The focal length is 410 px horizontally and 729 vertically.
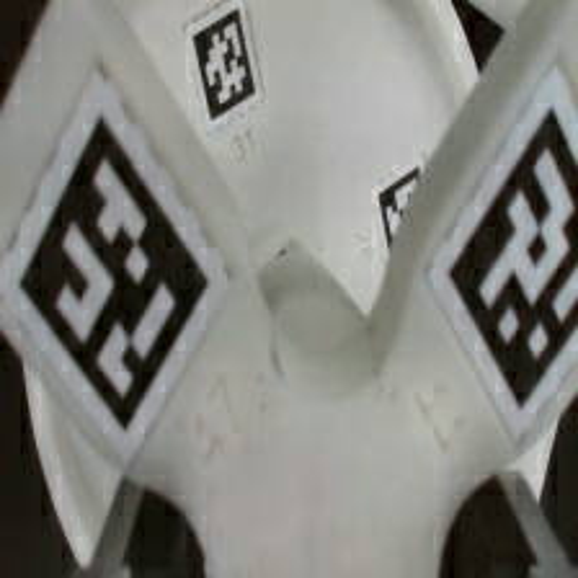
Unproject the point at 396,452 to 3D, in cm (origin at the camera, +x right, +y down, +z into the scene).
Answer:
(1.8, 1.6, 7.0)

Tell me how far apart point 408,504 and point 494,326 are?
0.89 inches

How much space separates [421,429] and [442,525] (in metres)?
0.012

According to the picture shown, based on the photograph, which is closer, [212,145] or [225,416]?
[225,416]

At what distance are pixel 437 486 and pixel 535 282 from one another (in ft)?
0.081

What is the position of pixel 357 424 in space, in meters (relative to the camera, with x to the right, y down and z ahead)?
(0.011, 0.013, 0.069)

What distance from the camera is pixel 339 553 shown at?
73 mm

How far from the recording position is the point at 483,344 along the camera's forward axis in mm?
65

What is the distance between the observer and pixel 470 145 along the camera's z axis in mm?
61

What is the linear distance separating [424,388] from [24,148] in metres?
0.062

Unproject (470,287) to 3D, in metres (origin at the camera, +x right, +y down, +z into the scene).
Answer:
(0.027, 0.000, 0.063)

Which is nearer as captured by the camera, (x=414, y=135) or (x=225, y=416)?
(x=225, y=416)

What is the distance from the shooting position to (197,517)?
0.070 m

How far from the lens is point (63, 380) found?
0.204ft

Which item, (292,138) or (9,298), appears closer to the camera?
(9,298)

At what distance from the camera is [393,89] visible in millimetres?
182

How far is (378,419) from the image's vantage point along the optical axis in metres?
0.068

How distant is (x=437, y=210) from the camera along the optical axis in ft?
0.205

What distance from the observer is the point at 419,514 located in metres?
0.073
